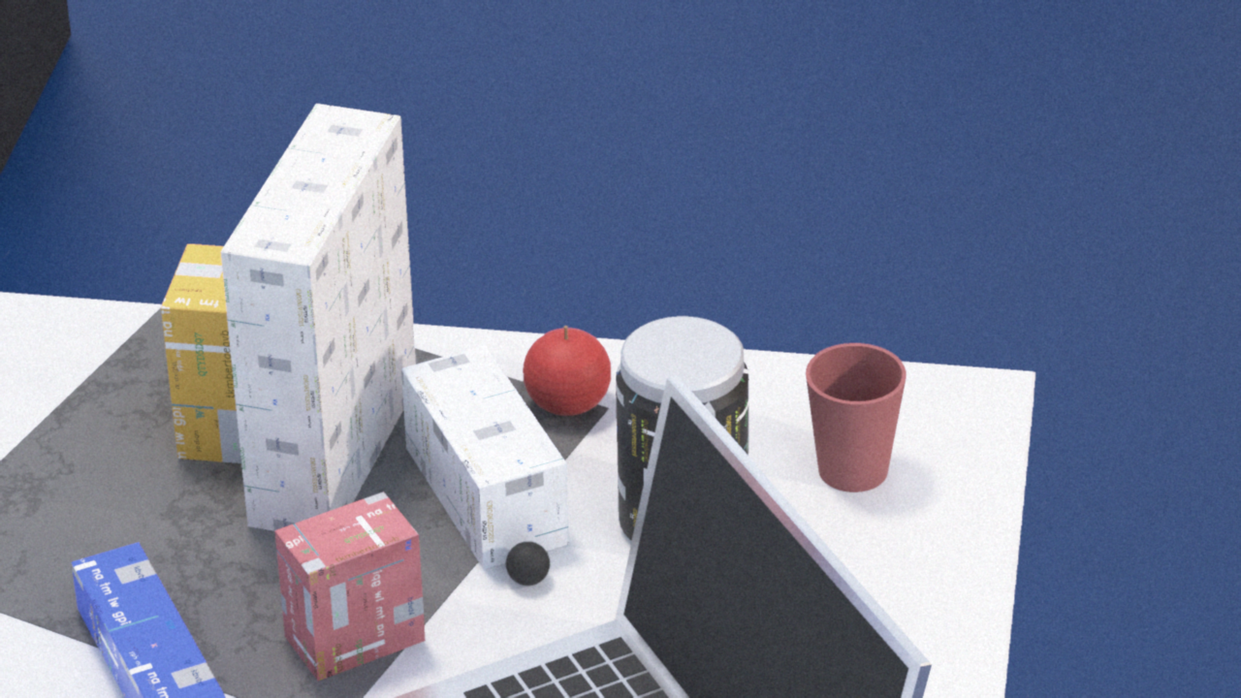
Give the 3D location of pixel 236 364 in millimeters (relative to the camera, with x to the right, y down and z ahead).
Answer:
(-248, 10, 2362)

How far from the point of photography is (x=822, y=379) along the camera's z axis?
246.2 centimetres

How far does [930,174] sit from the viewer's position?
12.584ft

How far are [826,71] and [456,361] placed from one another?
159.3cm

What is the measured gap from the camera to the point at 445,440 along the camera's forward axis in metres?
2.410

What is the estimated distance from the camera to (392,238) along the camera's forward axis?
2456 millimetres

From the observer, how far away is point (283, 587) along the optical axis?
232.3 centimetres

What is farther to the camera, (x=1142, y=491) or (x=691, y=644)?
(x=1142, y=491)

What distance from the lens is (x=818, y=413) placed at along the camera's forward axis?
2.432 m

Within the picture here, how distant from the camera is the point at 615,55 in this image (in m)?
4.030

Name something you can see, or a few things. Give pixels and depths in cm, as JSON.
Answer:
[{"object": "cup", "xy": [854, 413], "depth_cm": 241.4}]

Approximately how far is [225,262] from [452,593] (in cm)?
26.6

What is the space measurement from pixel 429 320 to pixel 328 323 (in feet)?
4.239

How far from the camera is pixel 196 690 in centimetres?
225.5

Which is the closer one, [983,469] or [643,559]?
[643,559]

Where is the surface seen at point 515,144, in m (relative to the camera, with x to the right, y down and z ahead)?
(-0.112, -0.217, 3.892)

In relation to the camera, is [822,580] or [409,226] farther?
[409,226]

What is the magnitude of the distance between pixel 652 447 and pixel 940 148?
64.82 inches
